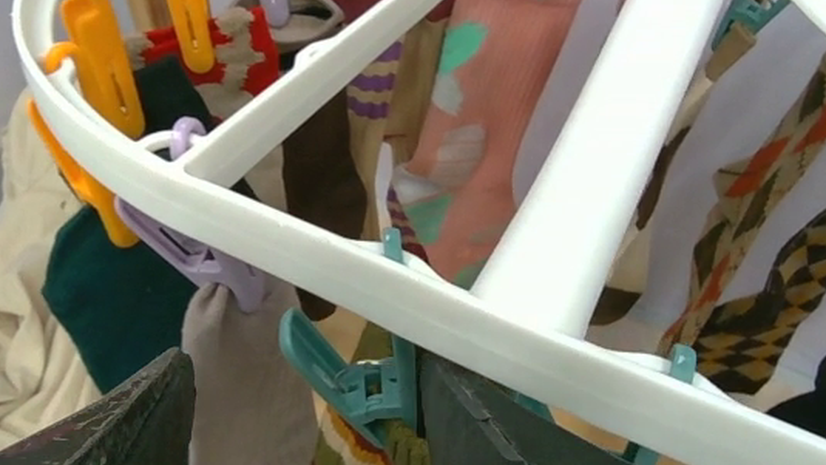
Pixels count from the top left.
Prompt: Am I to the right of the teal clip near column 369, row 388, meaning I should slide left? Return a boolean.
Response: False

